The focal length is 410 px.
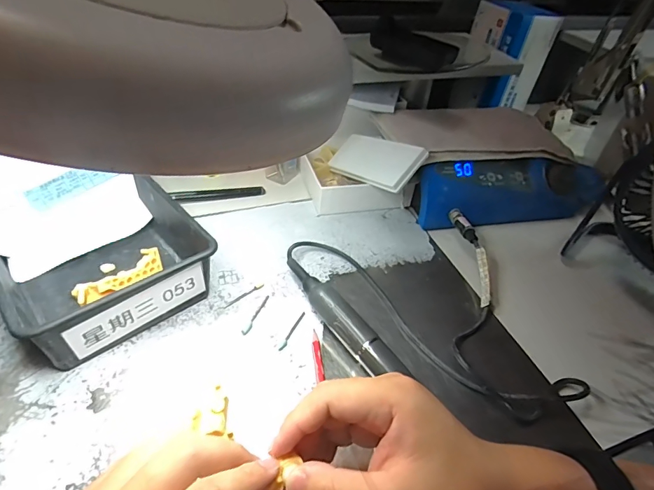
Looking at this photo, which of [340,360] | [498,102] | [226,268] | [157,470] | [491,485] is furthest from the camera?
[498,102]

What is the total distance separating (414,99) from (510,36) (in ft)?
0.530

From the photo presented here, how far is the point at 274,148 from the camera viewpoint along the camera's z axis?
0.151 metres

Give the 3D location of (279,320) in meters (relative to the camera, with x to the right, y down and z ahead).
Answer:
(-0.044, 0.070, 0.381)

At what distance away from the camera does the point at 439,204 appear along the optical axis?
0.492 meters

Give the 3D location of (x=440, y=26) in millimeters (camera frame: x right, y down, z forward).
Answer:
(456, -874, 1635)

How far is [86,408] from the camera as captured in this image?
30.8cm

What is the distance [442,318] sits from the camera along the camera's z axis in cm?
40.4

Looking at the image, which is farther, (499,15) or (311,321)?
(499,15)

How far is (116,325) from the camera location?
0.331 meters

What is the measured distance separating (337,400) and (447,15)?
68.88 inches

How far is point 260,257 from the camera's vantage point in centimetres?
44.5

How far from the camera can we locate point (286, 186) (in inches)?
21.58

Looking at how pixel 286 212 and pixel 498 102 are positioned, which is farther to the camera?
pixel 498 102

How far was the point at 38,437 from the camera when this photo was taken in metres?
0.291

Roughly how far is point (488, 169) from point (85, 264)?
467 millimetres

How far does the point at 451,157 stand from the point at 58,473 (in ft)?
1.542

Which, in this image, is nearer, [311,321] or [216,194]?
[311,321]

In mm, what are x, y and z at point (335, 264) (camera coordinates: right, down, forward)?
(10, 22, 443)

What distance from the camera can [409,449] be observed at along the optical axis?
0.209m

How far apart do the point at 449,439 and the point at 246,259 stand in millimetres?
284

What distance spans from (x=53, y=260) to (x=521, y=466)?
1.429ft

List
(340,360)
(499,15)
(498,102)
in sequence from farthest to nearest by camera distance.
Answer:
1. (498,102)
2. (499,15)
3. (340,360)
